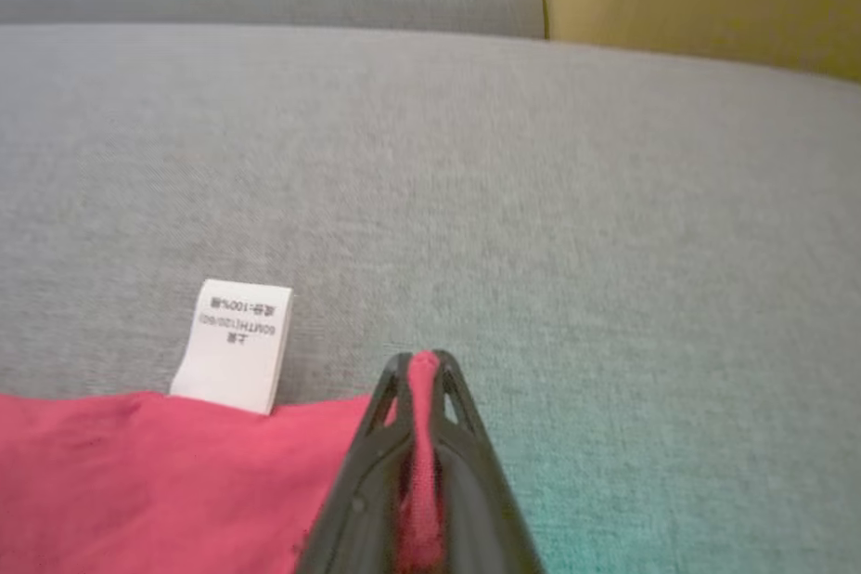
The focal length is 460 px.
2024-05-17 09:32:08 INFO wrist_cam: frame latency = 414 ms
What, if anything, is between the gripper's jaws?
The gripper is pinching a fold of red cloth.

I'm curious how wide the white care label at pixel [234, 345] is. (Unit: cm)
2.5 cm.

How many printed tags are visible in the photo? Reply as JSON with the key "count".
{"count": 1}

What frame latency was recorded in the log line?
The recorded frame latency was 414 ms.

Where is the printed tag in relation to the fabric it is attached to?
Sticking out from the fabric's edge

